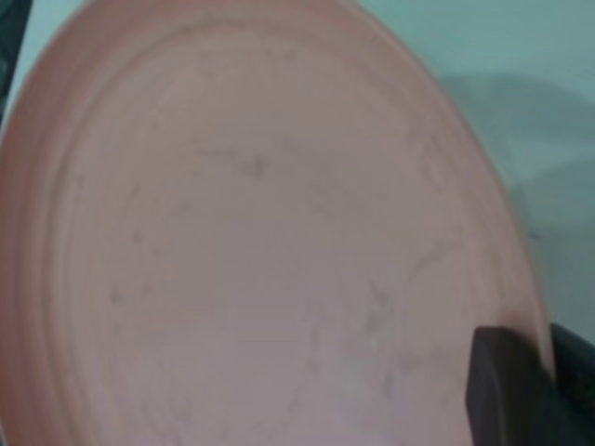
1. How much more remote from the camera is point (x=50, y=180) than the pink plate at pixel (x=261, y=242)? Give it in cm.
4.3cm
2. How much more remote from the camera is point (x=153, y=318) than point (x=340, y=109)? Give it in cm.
3.8cm
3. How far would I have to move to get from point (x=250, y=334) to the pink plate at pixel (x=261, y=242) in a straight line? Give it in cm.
3.0cm
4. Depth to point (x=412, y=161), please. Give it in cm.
14.9cm
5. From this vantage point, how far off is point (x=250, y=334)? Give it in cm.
17.7cm
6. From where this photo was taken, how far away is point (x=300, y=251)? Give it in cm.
16.8cm
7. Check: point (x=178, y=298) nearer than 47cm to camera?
Yes
